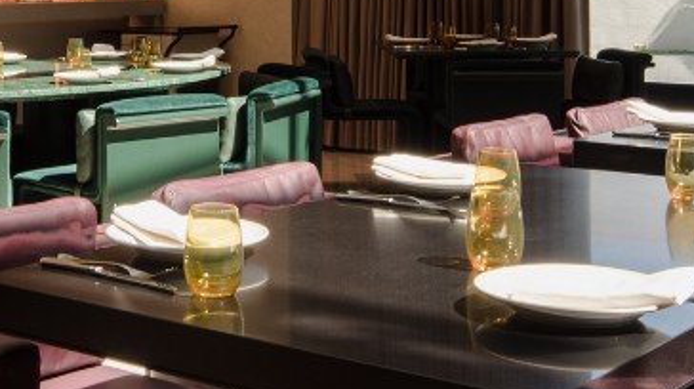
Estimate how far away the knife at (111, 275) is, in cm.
205.8
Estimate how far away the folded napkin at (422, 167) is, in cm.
283.2
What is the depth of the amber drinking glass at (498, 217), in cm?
205.1
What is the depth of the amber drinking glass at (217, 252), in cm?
188.7
